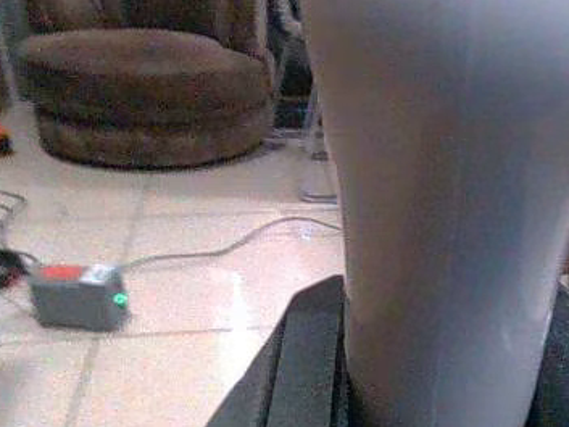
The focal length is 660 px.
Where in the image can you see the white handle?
[477,181]

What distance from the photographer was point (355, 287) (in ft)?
0.21

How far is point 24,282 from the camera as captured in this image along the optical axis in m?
1.39

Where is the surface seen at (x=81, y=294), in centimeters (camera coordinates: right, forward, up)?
(-35.5, 120.8, -14.4)

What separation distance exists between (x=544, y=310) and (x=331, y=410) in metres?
0.02

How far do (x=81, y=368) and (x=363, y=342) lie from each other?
1.16m

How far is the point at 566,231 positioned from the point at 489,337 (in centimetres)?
1.2

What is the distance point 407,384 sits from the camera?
0.06 meters

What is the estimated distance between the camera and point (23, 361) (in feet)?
3.80

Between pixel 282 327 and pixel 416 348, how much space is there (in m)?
0.02

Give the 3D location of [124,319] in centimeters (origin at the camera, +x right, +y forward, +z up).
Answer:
(-29.3, 125.7, -19.9)

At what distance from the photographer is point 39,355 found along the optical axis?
1170 mm

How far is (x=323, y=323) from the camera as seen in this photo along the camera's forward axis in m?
0.07

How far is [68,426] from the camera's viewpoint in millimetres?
1018

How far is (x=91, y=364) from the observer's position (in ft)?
3.75
